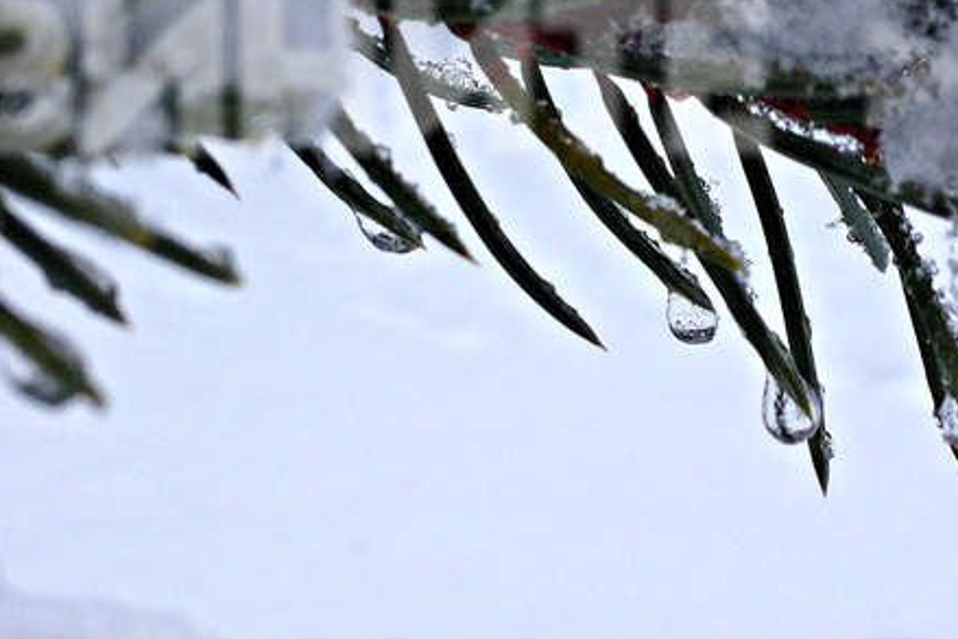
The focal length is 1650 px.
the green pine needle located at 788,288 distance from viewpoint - 3.6 in
